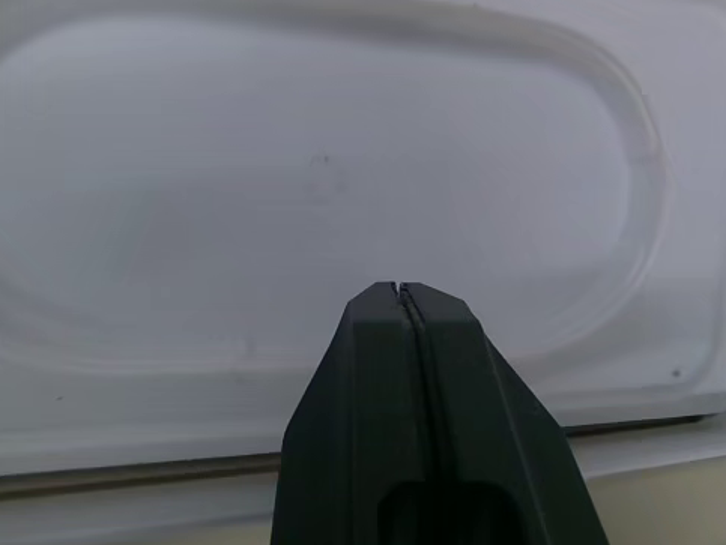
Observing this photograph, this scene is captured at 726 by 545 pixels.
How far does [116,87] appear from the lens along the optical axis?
0.288ft

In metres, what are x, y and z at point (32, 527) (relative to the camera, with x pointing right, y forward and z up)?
(-0.048, 0.084, -0.037)

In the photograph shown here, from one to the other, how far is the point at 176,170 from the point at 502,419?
6.1 cm

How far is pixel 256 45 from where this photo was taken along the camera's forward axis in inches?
3.76

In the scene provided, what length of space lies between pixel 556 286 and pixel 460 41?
5.1cm

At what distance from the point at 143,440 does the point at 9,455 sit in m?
0.018

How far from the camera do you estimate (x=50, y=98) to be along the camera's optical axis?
8.5 cm

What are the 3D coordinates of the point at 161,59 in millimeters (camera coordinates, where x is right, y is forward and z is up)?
(-31, 90, 33)

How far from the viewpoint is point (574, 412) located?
11.7cm

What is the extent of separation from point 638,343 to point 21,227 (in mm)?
116

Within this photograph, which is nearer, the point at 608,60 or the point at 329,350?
the point at 329,350

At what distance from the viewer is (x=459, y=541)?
0.062 m

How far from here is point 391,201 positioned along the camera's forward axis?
0.106 meters

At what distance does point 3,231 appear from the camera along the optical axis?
0.085 m

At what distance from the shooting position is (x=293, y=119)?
0.099 meters

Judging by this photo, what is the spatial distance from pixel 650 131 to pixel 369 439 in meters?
0.097

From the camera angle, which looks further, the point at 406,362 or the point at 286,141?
the point at 286,141

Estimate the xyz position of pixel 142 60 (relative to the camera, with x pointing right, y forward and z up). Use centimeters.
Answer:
(-3.4, 8.9, 3.3)

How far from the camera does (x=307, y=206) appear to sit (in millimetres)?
100
